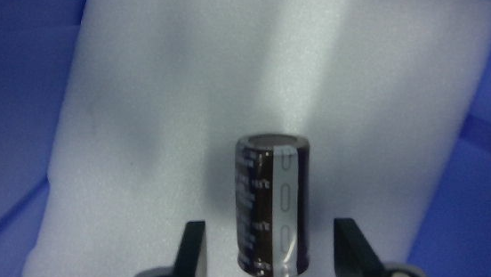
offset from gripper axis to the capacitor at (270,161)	2 millimetres to the right, 27 millimetres up
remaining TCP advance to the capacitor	19 millimetres
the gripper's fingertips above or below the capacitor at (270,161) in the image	below
